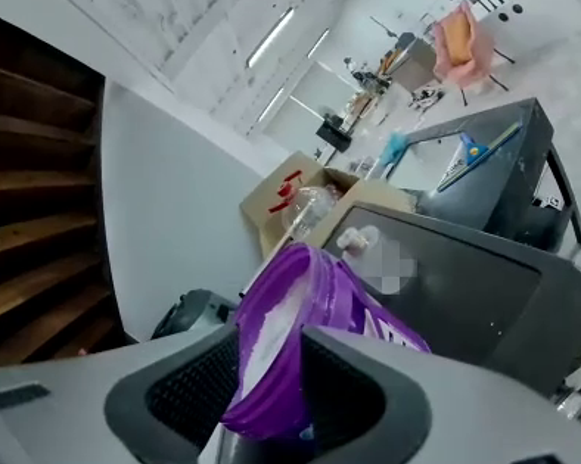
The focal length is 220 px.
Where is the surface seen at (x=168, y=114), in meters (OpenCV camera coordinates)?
(-0.810, -0.796, 1.253)

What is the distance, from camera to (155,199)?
134.1cm

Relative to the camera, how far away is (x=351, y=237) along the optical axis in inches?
10.63

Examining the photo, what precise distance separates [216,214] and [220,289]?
1.821 feet

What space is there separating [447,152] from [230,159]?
121.3 cm

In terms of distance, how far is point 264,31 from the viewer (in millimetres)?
2774

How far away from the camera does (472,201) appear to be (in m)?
0.542

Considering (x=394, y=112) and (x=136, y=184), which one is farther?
(x=394, y=112)

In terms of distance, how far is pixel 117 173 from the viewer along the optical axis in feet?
4.083

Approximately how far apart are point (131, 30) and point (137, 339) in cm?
247.9

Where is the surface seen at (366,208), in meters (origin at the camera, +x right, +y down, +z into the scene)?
(0.174, -0.053, 0.500)

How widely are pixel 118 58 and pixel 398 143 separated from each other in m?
1.842

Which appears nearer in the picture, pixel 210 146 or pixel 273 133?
pixel 210 146

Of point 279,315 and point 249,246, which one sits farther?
point 249,246

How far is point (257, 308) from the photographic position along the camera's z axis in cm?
25.6

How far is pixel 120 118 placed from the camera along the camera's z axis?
3.865 ft

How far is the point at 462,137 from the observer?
66.0 cm

